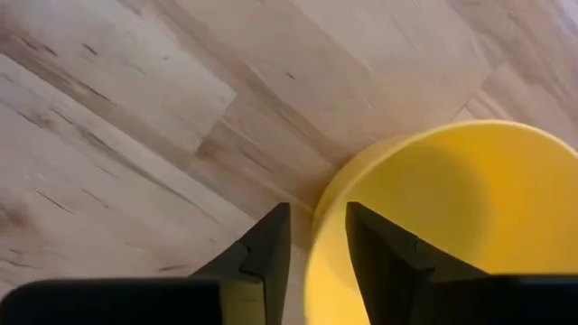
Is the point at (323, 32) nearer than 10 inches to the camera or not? Yes
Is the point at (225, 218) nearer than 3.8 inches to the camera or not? No
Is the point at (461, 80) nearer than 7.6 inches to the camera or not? Yes
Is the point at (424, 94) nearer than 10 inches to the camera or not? Yes
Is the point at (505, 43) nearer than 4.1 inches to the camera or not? No
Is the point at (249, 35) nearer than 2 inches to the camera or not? No
